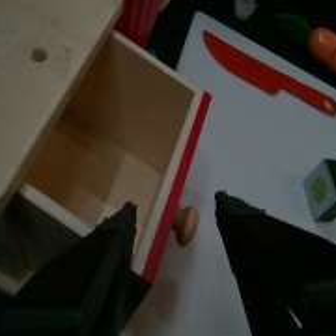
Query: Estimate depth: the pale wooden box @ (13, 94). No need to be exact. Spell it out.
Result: One hundred thirty-six millimetres
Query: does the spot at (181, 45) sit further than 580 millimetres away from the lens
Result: No
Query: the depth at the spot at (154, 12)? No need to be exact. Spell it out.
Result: Two hundred fifty-four millimetres
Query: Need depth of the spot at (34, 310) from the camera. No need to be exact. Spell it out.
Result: Seventy-one millimetres
